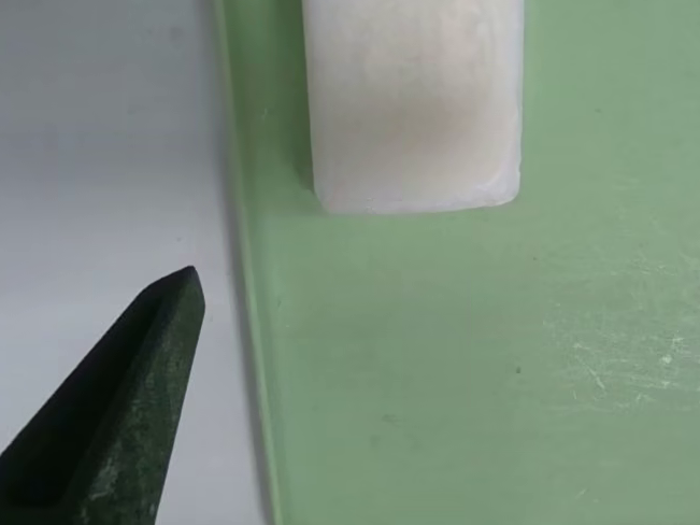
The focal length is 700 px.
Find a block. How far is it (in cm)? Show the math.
Position in the image: (414, 65)
Endpoints: (306, 70), (523, 70)
Size in pixels = 523 − 306 = 217 px
Physical size ≈ 5.9 cm
Depth = focal length × physical size / size in pixels = 700 × 5.9 / 217 = 19.0 cm
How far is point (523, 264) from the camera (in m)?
0.235
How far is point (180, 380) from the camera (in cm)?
11.2
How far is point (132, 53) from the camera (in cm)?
21.0
